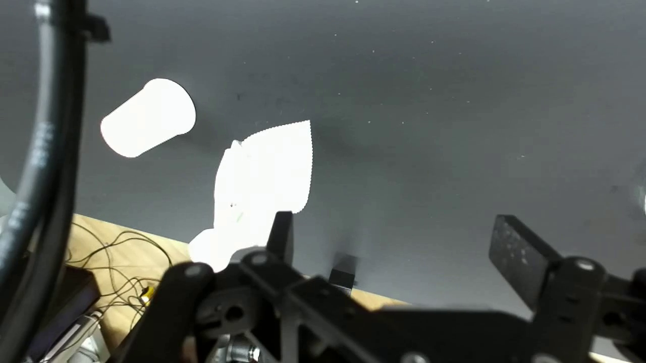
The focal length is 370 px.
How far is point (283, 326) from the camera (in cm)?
9.7
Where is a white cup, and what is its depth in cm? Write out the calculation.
Location: (153, 117)
Opposite edges: (103, 138), (189, 96)
Size in the image = √((189 − 103)² + (138 − 96)²) = 96 px
True size ≈ 13.1 cm
Depth = focal length × true size / size in the image = 370 × 13.1 / 96 = 50.5 cm
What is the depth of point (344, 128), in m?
0.528
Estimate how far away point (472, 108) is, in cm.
47.2
